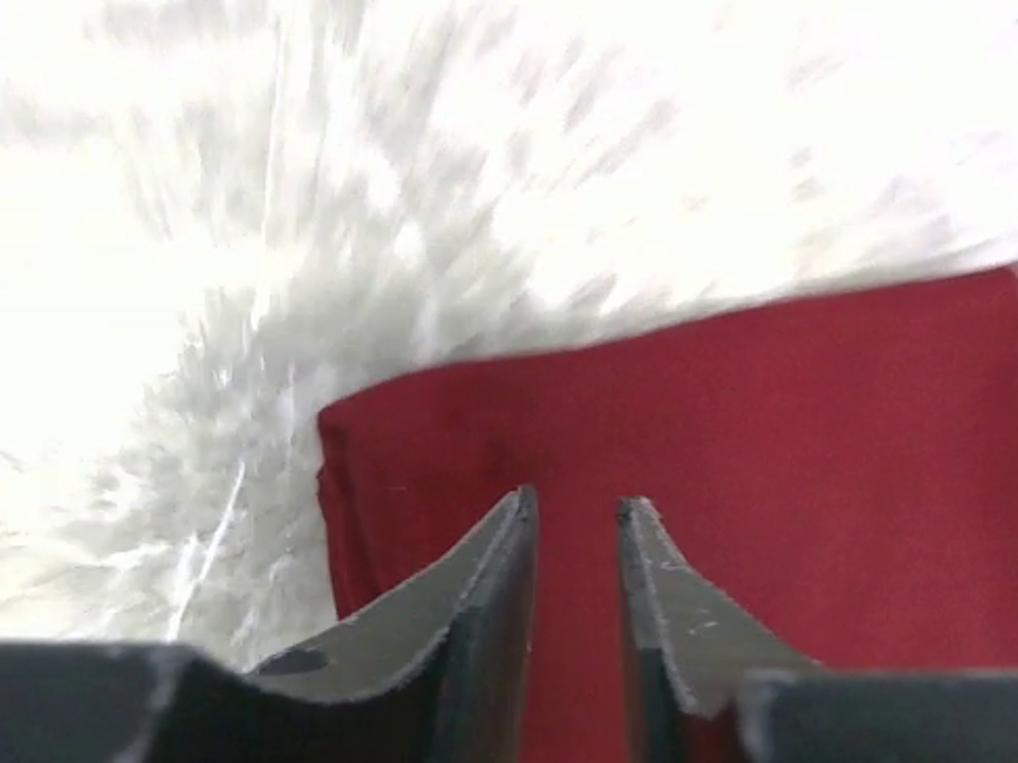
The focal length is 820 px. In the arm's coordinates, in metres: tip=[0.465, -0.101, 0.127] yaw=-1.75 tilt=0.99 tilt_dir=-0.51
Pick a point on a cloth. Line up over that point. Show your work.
Cloth: pixel (835, 452)
Spot straight below the gripper: (431, 485)
Offset right in the picture ~ 0.152 m
Offset up in the picture ~ 0.011 m
Picture right, in the arm's axes = (cos(yaw), sin(yaw)) = (cos(-1.75), sin(-1.75)) = (-0.178, -0.984)
Picture up, in the arm's axes = (-sin(yaw), cos(yaw)) = (0.984, -0.178)
Move = offset right * picture right + offset up * picture up = 0.152 * (-0.178, -0.984) + 0.011 * (0.984, -0.178) = (-0.016, -0.152) m
Target = tip + move = (0.465, -0.101) + (-0.016, -0.152) = (0.449, -0.253) m
Distance to move = sqrt((-0.016)**2 + (-0.152)**2) = 0.153 m
Lined up to begin with (within 0.02 m)? 0.153 >= 0.02, so no
